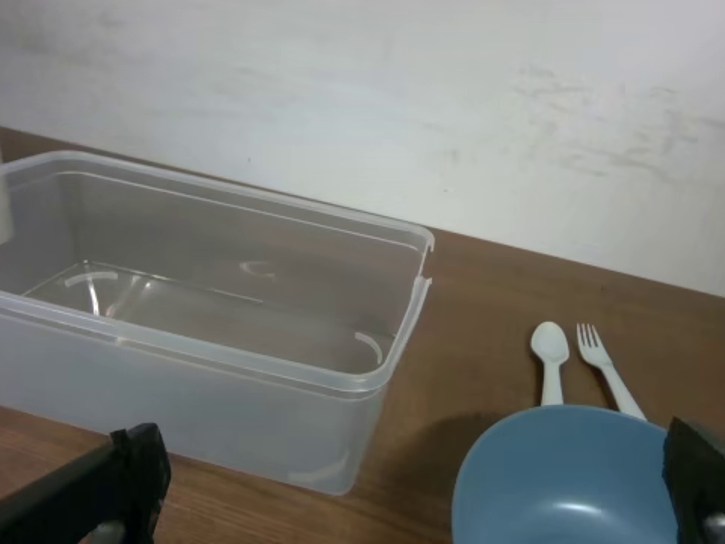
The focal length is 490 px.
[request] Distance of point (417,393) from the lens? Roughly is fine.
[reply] Somewhere near 36 centimeters.
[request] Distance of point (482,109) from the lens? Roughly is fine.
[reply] Somewhere near 55 centimeters.
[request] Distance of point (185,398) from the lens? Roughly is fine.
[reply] Somewhere near 26 centimeters.
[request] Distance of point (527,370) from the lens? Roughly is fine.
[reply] Somewhere near 39 centimeters.
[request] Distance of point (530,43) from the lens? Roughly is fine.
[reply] Somewhere near 51 centimeters.
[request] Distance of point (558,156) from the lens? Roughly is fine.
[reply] Somewhere near 55 centimeters.
